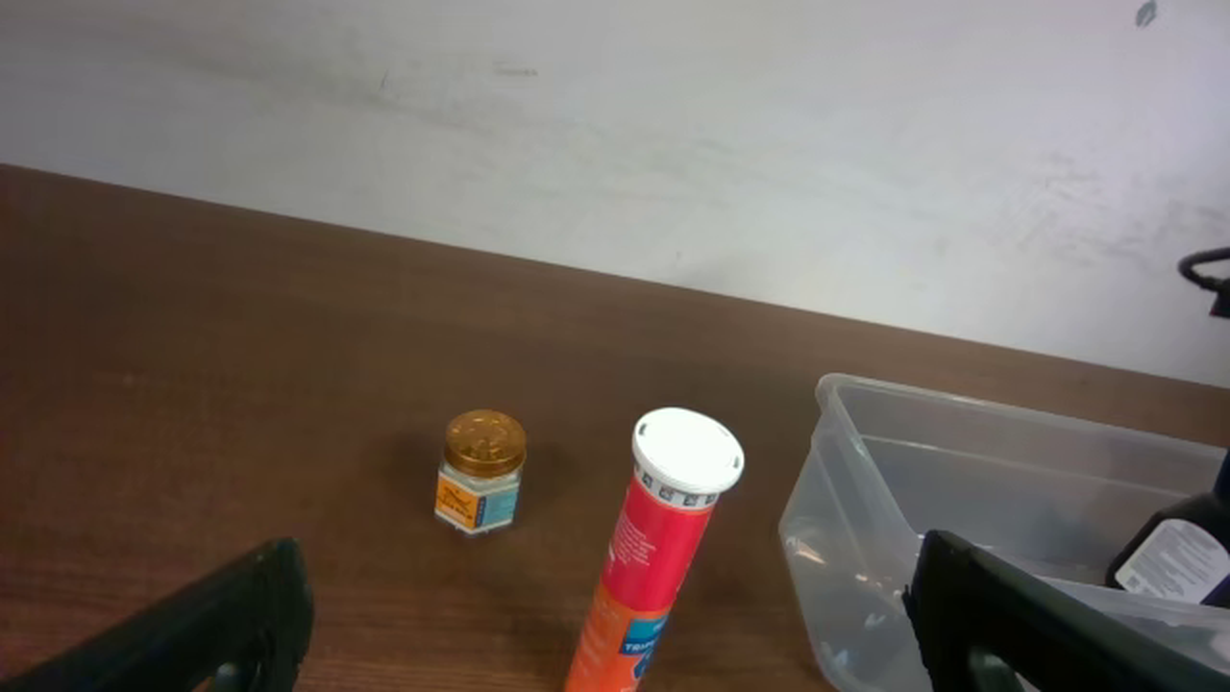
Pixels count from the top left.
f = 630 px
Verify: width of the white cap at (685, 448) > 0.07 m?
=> No
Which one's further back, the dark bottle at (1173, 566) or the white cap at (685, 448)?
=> The dark bottle lies farther out.
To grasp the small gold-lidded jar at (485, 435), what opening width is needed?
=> My estimate is 0.038 m.
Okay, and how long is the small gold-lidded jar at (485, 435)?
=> around 0.061 m
